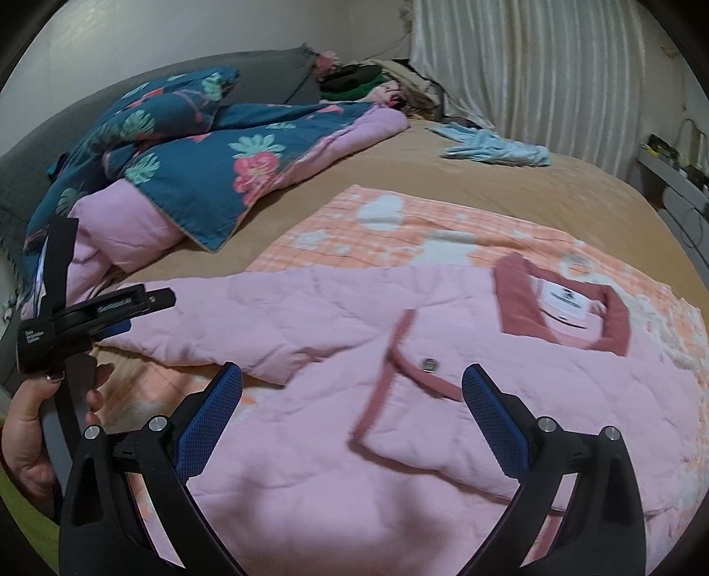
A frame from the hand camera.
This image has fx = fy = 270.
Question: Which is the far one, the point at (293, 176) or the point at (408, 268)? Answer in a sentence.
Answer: Seen from the camera, of the point at (293, 176) and the point at (408, 268) the further one is the point at (293, 176).

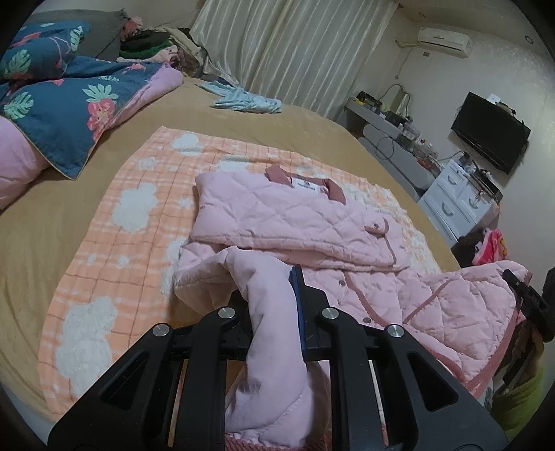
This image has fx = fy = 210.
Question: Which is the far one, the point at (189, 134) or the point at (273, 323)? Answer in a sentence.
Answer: Seen from the camera, of the point at (189, 134) and the point at (273, 323) the further one is the point at (189, 134).

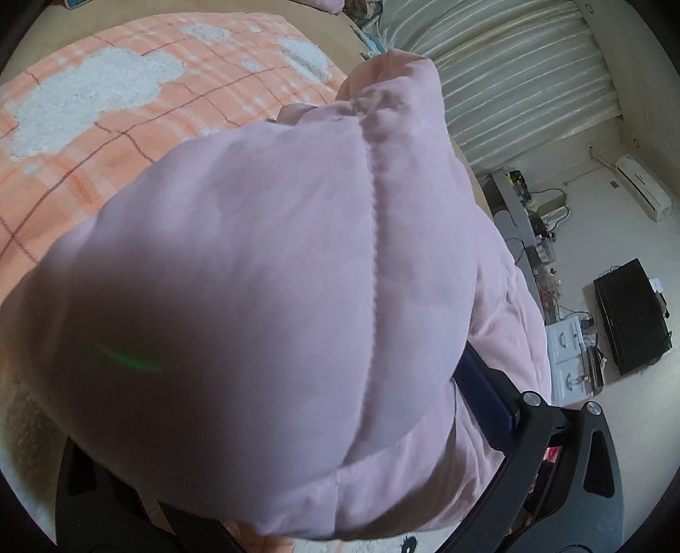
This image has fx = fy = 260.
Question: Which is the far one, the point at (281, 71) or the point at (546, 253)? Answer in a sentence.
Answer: Seen from the camera, of the point at (281, 71) and the point at (546, 253) the further one is the point at (546, 253).

